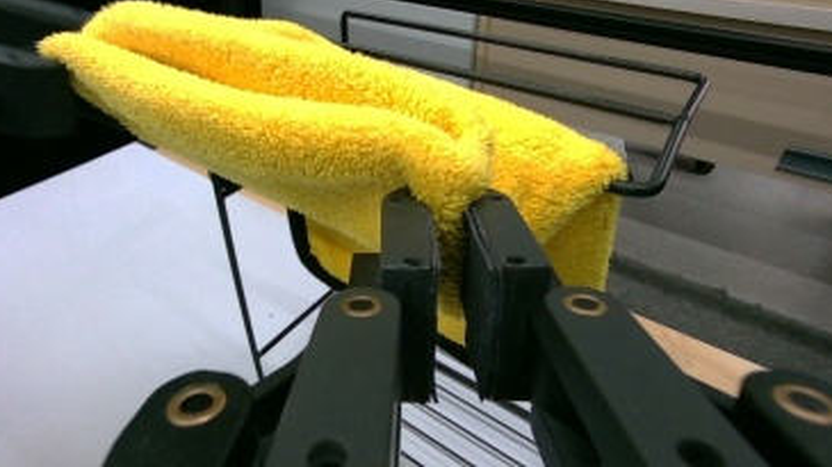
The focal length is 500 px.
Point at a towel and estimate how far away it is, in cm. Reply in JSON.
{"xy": [292, 115], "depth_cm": 11.3}
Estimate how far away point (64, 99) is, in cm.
13.9
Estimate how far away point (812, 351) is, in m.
1.167
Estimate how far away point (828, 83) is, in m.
1.043
